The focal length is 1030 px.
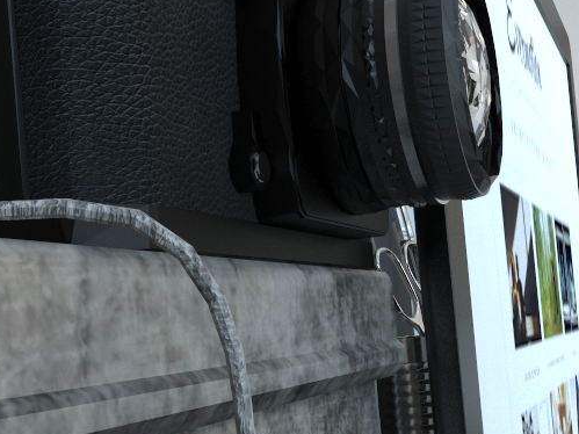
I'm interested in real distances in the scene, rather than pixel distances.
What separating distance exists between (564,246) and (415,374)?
0.74 feet

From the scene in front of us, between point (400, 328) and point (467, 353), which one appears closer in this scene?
point (467, 353)

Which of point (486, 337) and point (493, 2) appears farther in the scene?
point (493, 2)

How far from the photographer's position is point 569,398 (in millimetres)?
484

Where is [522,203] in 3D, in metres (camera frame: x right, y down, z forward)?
(0.09, 0.00, 0.40)

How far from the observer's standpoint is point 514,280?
362mm

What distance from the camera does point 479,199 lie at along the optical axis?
0.31m

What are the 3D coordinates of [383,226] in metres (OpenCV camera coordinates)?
(0.02, 0.00, 0.23)

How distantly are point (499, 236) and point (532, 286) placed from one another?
70mm

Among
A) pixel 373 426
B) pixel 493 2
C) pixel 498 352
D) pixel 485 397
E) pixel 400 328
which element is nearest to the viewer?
pixel 373 426

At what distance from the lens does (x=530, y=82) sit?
1.54 ft

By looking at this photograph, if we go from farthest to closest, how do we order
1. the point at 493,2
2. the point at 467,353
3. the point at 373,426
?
1. the point at 493,2
2. the point at 467,353
3. the point at 373,426

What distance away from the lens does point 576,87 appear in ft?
13.7

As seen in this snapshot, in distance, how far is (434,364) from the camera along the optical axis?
0.25 meters

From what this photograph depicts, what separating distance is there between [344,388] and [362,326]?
2 centimetres

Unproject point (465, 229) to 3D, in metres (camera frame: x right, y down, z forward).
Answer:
(0.05, 0.00, 0.29)

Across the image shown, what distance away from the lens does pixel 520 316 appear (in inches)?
14.4

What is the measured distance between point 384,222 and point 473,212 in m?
0.08

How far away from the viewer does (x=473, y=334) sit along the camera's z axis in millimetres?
270

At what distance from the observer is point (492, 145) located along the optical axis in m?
0.21

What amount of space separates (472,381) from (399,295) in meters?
1.43

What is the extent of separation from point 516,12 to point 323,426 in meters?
0.29

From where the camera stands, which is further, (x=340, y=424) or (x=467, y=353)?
(x=467, y=353)
